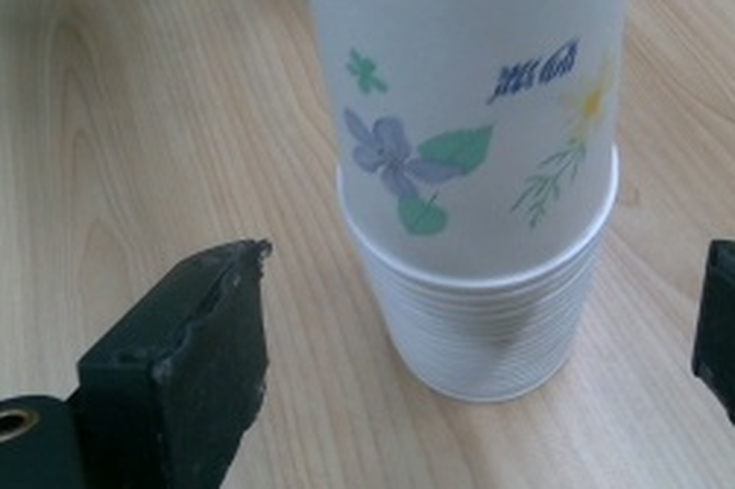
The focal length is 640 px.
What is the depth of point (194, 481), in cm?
7.4
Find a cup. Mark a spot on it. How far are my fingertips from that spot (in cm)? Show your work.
Where the fingertips would meet: at (479, 294), depth ≈ 11.2 cm
Cup: at (458, 68), depth ≈ 10.3 cm
Ahead = object depth − fingertip depth = 10.3 − 11.2 = -0.9 cm
Right of the fingertips ≈ -0.4 cm
Down from the fingertips ≈ -3.7 cm
Straight-line distance = √(ahead² + right² + down²) = √((-0.9)² + (-0.4)² + (-3.7)²) = 3.8 cm
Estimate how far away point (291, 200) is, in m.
0.286
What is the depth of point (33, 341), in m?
0.265
